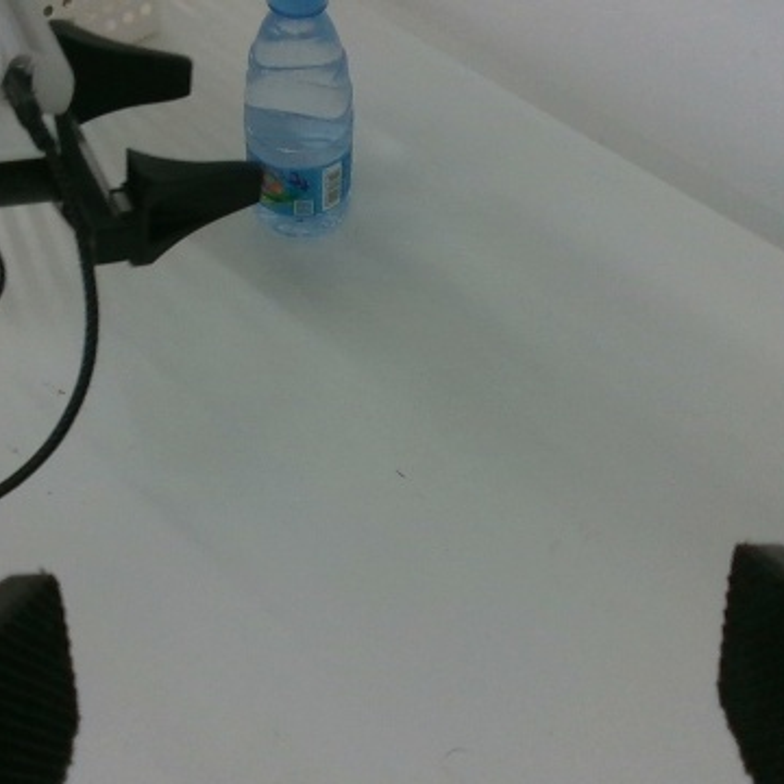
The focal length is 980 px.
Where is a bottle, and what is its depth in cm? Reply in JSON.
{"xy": [299, 120], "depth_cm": 55.6}
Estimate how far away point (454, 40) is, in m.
0.829
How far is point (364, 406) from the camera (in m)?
0.543
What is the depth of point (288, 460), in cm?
51.9
